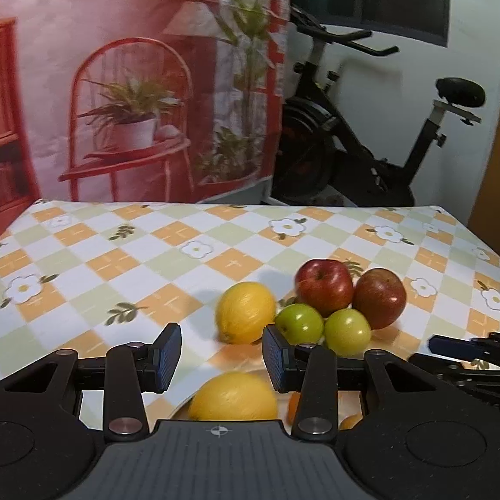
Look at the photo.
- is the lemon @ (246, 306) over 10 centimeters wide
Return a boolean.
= False
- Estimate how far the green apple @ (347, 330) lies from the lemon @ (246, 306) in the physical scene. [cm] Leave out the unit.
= 9.6
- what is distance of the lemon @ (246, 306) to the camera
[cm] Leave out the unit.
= 28.2
